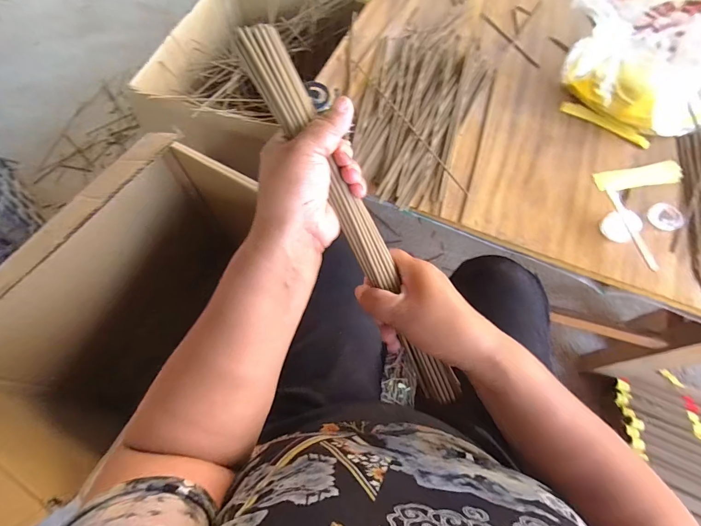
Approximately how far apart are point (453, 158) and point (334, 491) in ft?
1.49

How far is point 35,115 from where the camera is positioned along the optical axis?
3.554 ft

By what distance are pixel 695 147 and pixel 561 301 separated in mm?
508

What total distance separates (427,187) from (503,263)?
145 millimetres

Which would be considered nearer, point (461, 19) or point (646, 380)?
point (461, 19)

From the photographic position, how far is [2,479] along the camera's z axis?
1.182 feet

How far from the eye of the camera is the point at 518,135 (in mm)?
530

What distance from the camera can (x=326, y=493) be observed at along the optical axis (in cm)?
18.4

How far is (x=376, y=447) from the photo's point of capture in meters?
0.23

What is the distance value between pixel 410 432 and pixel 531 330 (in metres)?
0.20

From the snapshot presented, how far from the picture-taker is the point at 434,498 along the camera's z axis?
19.3 centimetres

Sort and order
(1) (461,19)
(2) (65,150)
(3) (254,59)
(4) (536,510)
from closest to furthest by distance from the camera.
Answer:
(4) (536,510) → (3) (254,59) → (1) (461,19) → (2) (65,150)

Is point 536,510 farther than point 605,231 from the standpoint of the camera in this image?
No

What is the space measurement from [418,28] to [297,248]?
588 mm

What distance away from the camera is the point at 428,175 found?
483 mm

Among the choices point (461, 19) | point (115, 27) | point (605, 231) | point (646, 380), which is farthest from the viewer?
point (115, 27)

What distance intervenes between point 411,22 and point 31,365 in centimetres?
90.6

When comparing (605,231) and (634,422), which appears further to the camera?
(634,422)

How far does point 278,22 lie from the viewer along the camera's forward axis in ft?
2.41

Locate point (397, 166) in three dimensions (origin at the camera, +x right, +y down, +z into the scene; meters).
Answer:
(0.066, -0.137, 0.488)

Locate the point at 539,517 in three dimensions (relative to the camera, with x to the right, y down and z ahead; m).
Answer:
(0.107, 0.144, 0.195)

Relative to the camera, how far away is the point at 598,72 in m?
0.52

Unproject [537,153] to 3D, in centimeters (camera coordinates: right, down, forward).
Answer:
(27.9, -16.4, 51.4)
